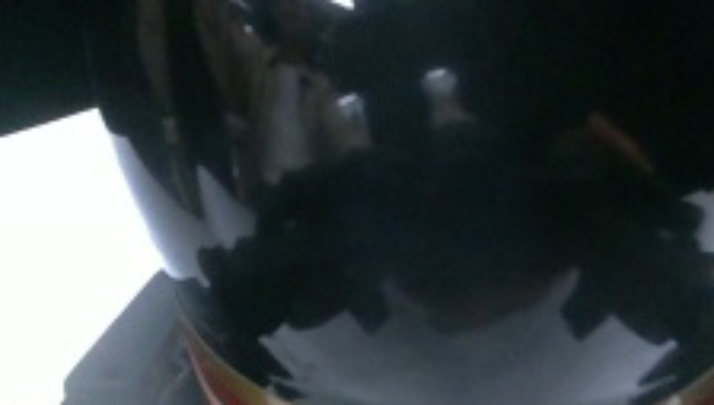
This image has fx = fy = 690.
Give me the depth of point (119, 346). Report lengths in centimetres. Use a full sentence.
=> Point (119, 346) has a depth from the camera of 7.7 cm.
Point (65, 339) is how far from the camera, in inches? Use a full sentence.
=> The z-distance from the camera to point (65, 339) is 10.4 in.
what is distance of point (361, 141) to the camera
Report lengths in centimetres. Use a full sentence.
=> Point (361, 141) lies at roughly 3.9 cm from the camera.
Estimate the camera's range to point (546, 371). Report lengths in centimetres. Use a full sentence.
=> Point (546, 371) sits 4.3 cm from the camera.
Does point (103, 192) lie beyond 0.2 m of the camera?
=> yes
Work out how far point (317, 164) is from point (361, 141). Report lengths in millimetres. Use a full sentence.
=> distance from point (317, 164) to point (361, 141) is roughly 3 mm
